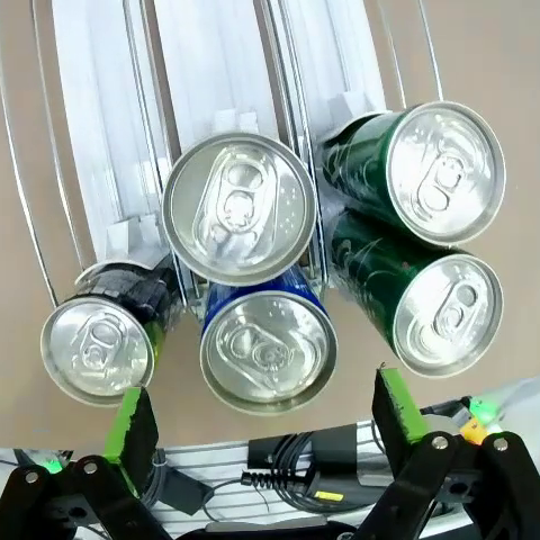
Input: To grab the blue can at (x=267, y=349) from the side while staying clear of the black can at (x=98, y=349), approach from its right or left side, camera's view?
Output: right
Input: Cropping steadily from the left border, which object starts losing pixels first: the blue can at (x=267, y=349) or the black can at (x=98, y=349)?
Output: the black can
